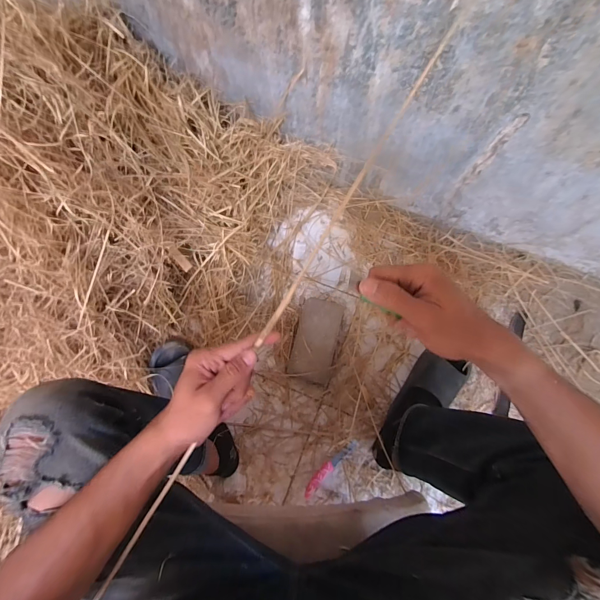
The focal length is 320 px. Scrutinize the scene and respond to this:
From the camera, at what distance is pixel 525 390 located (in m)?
0.276

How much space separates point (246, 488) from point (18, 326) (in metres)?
0.604

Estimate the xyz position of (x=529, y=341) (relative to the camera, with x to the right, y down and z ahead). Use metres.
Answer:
(0.610, 0.110, 0.854)

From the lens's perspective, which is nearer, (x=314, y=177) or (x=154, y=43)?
(x=154, y=43)

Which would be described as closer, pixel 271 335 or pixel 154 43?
pixel 271 335

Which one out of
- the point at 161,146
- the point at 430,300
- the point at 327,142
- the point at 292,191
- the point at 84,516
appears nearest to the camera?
the point at 430,300

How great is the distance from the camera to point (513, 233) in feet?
2.818

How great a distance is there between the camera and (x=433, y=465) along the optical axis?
0.540 metres

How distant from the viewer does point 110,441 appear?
1.276ft

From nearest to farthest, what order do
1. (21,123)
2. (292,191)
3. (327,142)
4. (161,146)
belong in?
1. (21,123)
2. (161,146)
3. (327,142)
4. (292,191)

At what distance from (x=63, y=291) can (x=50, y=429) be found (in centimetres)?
38.6

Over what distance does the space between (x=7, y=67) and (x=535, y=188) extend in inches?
39.25

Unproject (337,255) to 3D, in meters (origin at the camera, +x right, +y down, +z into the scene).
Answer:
(0.111, -0.129, 0.939)

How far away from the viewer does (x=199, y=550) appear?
0.421 m

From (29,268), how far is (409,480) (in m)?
0.929

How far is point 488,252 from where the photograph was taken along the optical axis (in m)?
0.896

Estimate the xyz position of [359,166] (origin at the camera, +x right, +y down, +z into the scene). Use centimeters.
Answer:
(15.8, -35.7, 85.6)

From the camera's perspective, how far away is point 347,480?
0.791 metres

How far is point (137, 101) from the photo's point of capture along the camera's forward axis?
0.696 meters

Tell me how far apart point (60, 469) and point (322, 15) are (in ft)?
2.495

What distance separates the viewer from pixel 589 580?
0.297 m

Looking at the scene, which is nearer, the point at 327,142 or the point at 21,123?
the point at 21,123

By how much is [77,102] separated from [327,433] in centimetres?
86.1
